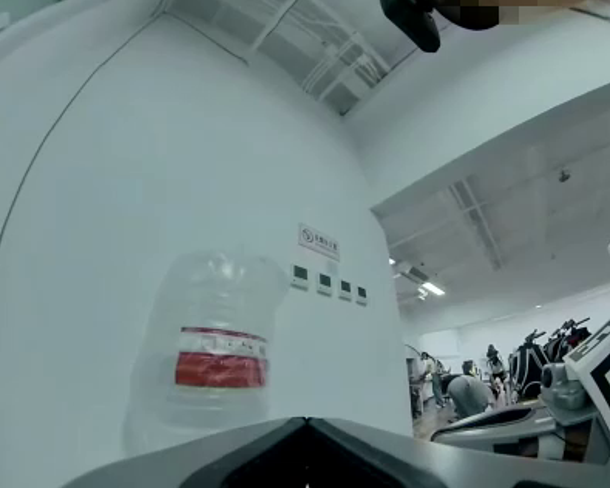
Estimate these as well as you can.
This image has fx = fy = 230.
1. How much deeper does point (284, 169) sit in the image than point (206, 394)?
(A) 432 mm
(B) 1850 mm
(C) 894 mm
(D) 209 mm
(C) 894 mm
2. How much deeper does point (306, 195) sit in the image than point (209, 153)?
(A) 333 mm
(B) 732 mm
(A) 333 mm
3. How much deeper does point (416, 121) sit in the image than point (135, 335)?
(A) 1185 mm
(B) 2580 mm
(A) 1185 mm
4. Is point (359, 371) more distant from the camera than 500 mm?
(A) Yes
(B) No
(A) Yes
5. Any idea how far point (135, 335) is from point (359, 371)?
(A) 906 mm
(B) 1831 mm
(A) 906 mm
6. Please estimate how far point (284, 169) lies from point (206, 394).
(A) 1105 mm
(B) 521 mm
(A) 1105 mm
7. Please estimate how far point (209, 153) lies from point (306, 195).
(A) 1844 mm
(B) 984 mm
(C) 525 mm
(C) 525 mm
